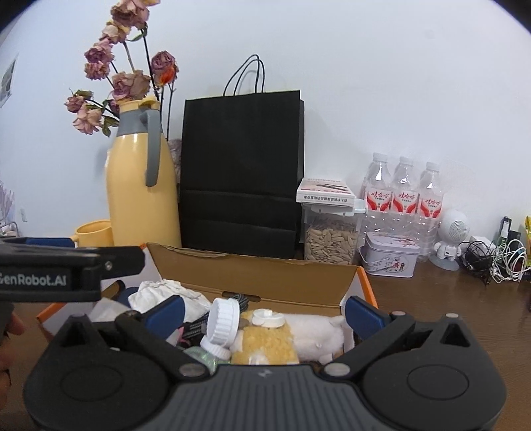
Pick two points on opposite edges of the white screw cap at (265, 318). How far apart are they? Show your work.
Actual size ~ 2.8 cm
Edges: (252, 316), (285, 321)
Size in pixels = sqrt((285 - 252)**2 + (321 - 316)**2) = 33 px
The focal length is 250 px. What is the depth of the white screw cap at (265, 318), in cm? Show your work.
Distance = focal length * actual size / size in pixels = 250 * 2.8 / 33 = 21.2 cm
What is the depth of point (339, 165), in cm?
51.8
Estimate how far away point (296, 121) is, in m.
0.396
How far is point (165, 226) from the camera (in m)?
0.418
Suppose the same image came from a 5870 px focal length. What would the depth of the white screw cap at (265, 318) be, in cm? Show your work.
Distance = focal length * actual size / size in pixels = 5870 * 2.8 / 33 = 498.1 cm
